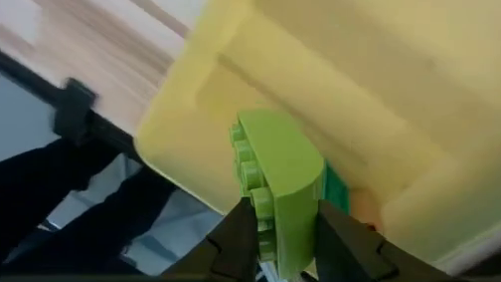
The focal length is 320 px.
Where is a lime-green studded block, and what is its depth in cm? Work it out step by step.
Pixel: (278, 165)
Edge pixels: (251, 198), (322, 178)
Span in the image = √((322 - 251)² + (198 - 178)²) = 74 px
True span ≈ 2.0 cm
Depth = focal length × true span / span in the image = 320 × 2.0 / 74 = 8.6 cm
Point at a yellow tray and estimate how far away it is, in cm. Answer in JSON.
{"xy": [416, 66], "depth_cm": 19.8}
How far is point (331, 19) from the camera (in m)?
0.196
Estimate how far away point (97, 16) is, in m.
0.225
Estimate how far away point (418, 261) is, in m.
0.065
